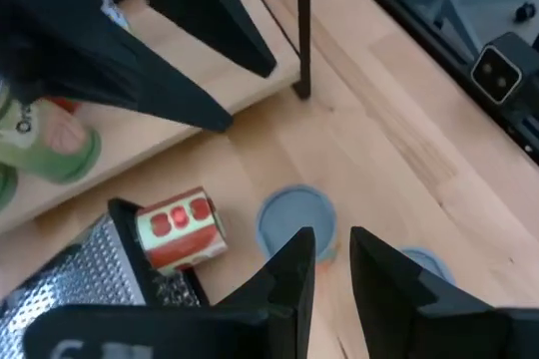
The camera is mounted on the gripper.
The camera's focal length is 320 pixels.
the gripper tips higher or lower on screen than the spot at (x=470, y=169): lower
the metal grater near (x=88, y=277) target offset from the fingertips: 175 mm left; 98 mm down; 111 mm forward
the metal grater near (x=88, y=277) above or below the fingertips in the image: below
